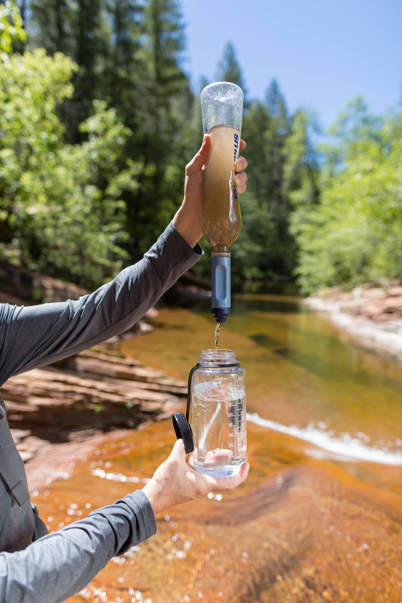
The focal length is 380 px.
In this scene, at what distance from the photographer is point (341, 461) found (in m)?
5.31

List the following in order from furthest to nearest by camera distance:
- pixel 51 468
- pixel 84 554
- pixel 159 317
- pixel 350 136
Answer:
pixel 350 136 > pixel 159 317 > pixel 51 468 > pixel 84 554

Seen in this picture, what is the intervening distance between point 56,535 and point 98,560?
0.14 meters

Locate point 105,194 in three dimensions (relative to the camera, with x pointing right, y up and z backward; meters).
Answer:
(-3.44, 3.88, -13.80)

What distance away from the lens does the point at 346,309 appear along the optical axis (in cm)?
1742

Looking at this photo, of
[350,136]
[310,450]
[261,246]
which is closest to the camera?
[310,450]

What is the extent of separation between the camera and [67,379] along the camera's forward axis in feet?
17.9

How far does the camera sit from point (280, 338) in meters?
12.6

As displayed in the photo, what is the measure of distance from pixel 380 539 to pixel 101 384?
3961 millimetres

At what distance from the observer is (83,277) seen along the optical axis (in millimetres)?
11836

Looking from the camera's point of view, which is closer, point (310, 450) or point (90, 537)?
point (90, 537)

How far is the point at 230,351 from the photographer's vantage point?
1612 mm

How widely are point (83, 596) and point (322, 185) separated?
1216 inches

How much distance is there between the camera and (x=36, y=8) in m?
19.4

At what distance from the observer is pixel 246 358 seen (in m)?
9.81

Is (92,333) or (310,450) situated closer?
(92,333)

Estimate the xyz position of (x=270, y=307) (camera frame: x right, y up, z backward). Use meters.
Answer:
(3.59, -0.33, -19.83)

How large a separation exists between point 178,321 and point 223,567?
11045 mm

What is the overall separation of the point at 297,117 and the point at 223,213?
39.4 meters

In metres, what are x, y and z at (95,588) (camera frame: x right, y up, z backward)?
(-0.77, -2.10, -2.79)

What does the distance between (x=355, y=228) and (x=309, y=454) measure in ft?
47.7

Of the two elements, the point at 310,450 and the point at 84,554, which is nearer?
the point at 84,554

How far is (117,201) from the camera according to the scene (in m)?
13.9
